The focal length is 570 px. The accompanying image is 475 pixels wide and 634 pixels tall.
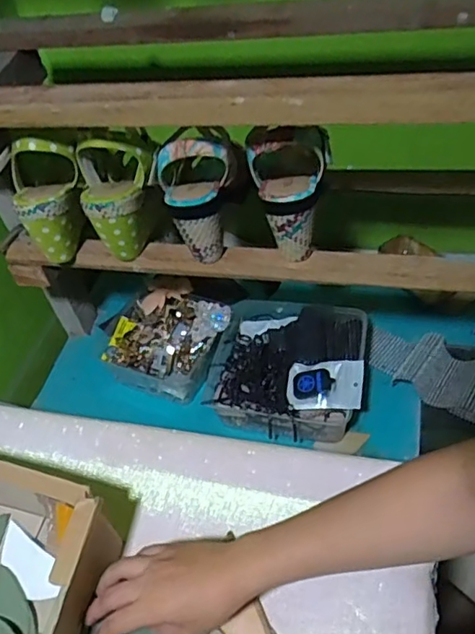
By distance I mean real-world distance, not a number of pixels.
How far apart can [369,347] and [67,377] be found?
0.457m

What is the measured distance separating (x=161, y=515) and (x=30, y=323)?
0.421 metres

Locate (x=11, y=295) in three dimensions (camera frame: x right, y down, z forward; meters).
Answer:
(-0.321, -0.030, 0.802)

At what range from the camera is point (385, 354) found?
80.9cm

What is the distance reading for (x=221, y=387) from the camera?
76.2 centimetres

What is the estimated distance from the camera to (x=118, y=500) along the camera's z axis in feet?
1.936

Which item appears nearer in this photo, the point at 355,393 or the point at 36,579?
the point at 36,579

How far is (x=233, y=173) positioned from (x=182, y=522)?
38.5 cm

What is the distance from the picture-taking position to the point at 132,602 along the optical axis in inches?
17.71

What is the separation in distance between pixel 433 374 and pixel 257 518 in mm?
335

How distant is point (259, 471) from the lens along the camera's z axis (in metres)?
0.590

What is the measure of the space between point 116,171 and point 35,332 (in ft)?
0.978

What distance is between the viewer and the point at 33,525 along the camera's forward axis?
1.903ft

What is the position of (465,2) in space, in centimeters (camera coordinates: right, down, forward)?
(20.4, -28.1, 52.2)

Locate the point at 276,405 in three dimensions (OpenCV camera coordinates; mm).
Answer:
(51, 114, 724)

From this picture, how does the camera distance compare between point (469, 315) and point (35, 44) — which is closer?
point (35, 44)

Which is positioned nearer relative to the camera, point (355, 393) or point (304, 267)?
point (304, 267)

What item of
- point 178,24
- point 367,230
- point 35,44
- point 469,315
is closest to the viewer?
point 178,24

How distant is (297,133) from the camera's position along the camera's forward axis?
0.530 metres

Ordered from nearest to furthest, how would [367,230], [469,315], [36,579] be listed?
[36,579] < [469,315] < [367,230]

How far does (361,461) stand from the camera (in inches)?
22.81

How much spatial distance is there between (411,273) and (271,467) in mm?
250

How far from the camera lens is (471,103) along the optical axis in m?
0.442
